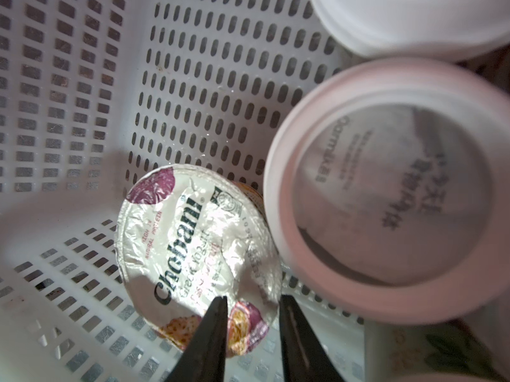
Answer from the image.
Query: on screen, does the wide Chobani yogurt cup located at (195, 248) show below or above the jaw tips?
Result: In the photo, the wide Chobani yogurt cup located at (195, 248) is above the jaw tips.
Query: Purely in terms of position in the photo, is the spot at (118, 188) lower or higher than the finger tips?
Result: The spot at (118, 188) is higher in the photo.
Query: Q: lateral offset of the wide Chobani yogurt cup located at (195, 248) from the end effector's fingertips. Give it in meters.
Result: Maybe 0.03 meters left.
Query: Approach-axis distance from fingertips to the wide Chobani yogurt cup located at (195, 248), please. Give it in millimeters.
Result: Roughly 21 millimeters ahead of the tips.
